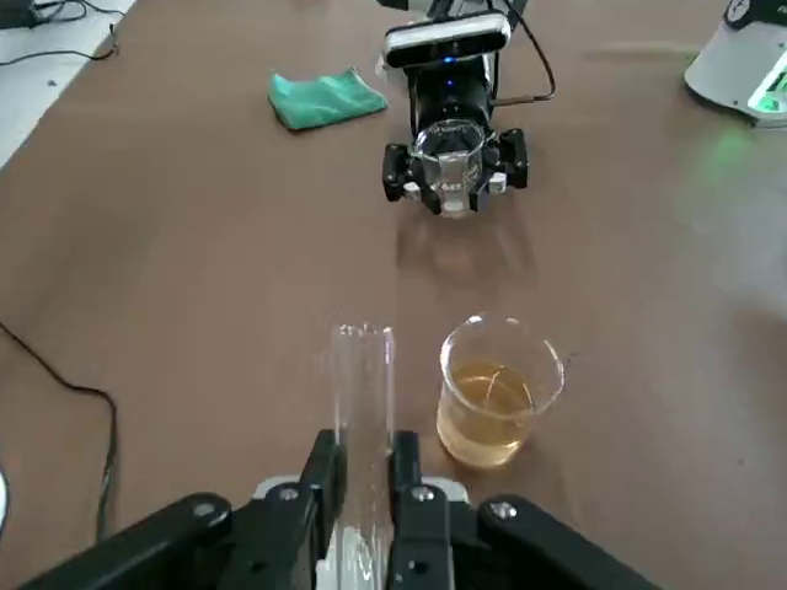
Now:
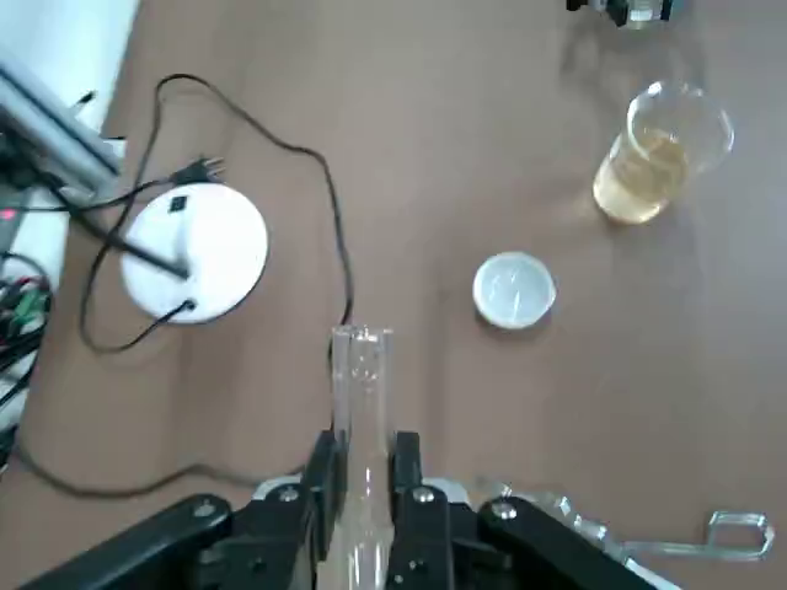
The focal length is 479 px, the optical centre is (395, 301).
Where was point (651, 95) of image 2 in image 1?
[471, 323]
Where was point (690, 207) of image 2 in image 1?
[553, 441]
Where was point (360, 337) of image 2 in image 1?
moved
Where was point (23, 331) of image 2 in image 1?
out of view
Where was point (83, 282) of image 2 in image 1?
out of view
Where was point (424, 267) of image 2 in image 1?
hidden
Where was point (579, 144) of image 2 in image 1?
[422, 371]
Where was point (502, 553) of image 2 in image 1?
on the gripper
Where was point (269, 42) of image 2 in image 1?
[89, 269]
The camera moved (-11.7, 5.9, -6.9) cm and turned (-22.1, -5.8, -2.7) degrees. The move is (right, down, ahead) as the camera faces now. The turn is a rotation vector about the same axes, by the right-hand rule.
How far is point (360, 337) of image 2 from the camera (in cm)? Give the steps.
In image 1: it moved, so can't triangulate
Depth ~ 14.5 cm
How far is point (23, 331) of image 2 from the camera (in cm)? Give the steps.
In image 1: out of view, so can't triangulate
Depth ~ 44.5 cm
